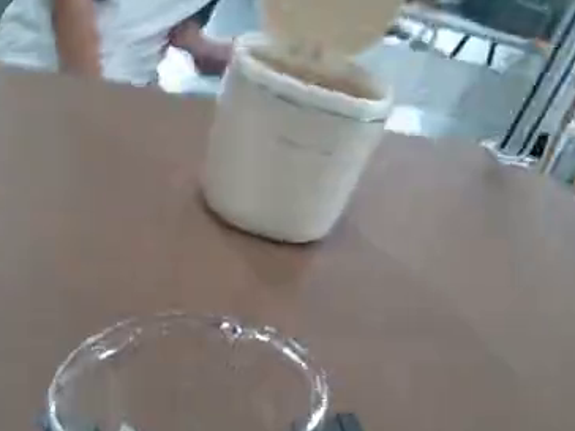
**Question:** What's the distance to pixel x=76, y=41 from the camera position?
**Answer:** around 1085 mm

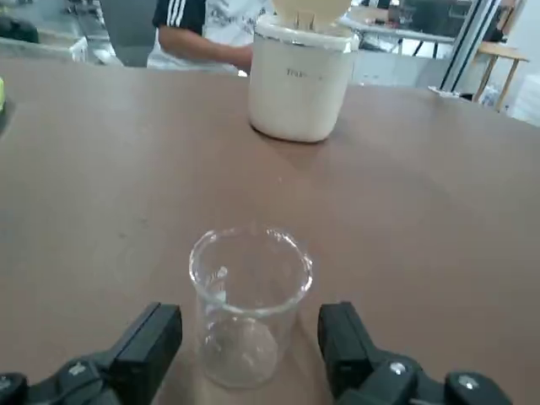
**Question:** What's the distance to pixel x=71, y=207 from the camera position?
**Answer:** around 275 mm

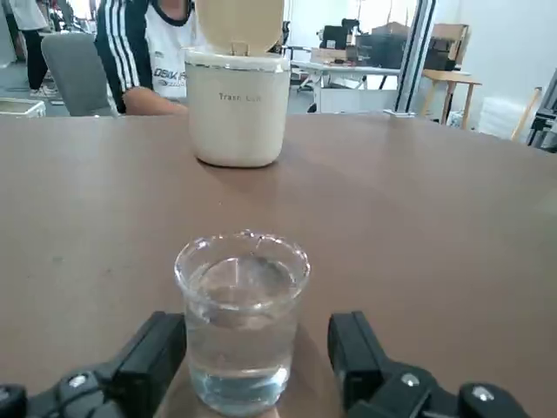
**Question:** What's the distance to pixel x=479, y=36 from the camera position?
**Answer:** around 3604 mm

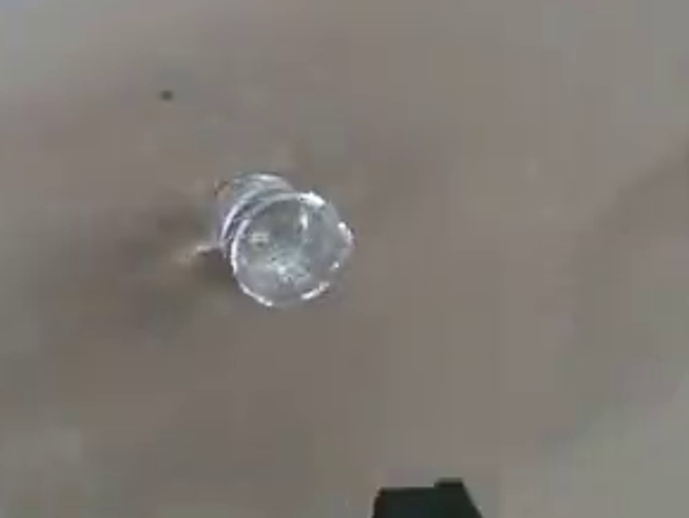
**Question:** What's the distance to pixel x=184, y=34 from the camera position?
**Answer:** around 478 mm

